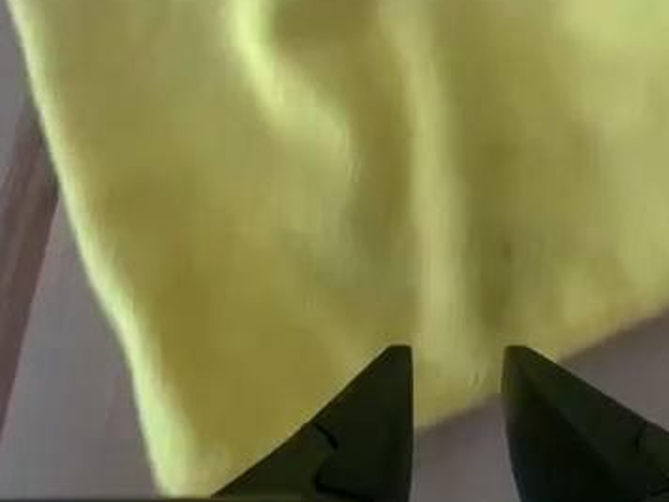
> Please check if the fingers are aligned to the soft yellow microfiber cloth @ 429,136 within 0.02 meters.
no
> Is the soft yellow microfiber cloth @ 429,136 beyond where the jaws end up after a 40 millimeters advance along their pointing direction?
yes
